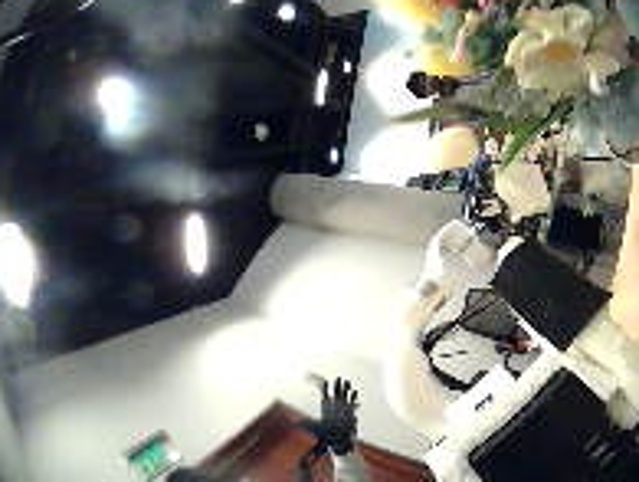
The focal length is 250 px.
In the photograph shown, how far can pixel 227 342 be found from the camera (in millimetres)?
2286

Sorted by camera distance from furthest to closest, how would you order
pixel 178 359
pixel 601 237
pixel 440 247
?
pixel 178 359 → pixel 601 237 → pixel 440 247

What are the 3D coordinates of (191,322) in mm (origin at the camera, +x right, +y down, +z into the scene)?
(-1420, 866, 2554)

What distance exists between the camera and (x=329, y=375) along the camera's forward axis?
187.5cm

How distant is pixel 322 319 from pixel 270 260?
121.2cm

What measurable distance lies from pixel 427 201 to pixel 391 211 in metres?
0.396

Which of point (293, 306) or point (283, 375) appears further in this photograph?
point (293, 306)

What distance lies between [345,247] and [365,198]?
2.221 feet

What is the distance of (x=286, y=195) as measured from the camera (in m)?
3.329

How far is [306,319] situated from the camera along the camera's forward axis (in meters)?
2.466

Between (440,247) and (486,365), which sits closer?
(440,247)

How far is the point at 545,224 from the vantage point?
0.872 metres

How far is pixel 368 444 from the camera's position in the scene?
1.280m

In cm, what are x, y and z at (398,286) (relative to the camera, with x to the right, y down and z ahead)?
(77.1, 46.5, 235.7)

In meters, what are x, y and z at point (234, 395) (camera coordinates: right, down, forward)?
(-0.705, 1.155, 1.711)

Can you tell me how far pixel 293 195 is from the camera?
3.257 m

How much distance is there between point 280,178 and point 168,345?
8.010 ft

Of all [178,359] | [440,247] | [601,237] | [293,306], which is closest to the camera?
[440,247]

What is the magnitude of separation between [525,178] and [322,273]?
256.9 cm

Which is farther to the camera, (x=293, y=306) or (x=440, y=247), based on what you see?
(x=293, y=306)

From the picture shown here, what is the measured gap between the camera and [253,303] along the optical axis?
2.866 m

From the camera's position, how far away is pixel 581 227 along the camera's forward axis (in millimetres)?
1283

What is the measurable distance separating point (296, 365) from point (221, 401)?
68.1cm
